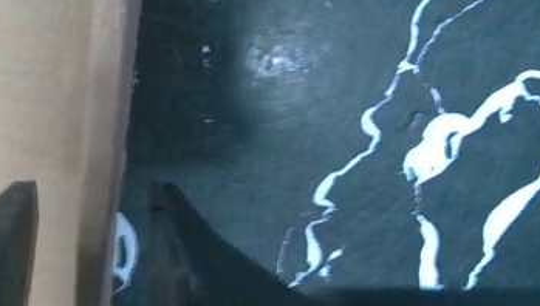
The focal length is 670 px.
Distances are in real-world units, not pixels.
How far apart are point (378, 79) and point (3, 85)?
3.70 inches

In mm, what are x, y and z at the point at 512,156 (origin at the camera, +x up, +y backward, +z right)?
(-1, -188, 60)

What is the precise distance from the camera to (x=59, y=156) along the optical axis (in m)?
0.17

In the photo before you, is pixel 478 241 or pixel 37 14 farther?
pixel 478 241

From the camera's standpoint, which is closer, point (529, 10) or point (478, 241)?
point (529, 10)

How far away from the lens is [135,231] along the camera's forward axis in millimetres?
188

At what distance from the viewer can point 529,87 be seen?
0.18 metres

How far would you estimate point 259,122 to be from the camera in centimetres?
17.6

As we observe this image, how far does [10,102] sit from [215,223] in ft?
0.21

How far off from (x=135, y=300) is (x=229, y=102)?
7.0 centimetres

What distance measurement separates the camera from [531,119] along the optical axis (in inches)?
7.20

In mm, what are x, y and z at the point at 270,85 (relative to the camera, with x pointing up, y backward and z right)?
(17, -172, -1)

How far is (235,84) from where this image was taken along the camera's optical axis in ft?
0.56

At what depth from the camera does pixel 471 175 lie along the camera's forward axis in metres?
0.19

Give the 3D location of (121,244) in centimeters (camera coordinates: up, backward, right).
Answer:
(-2.6, -19.0, -4.3)

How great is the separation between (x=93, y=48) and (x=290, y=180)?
6.4 centimetres

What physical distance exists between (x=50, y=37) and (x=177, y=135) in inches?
1.64

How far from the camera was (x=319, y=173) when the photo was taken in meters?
0.18

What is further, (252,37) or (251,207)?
(251,207)

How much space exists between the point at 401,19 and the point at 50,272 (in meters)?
0.12

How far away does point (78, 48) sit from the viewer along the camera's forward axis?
159 mm
